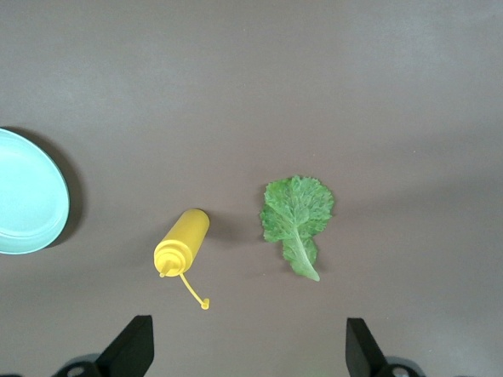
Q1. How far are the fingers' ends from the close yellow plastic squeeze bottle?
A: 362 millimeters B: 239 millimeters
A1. B: 239 millimeters

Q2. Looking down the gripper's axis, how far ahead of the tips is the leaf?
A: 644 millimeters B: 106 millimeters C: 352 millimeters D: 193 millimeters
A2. C: 352 millimeters

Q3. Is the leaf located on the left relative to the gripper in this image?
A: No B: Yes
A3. A: No

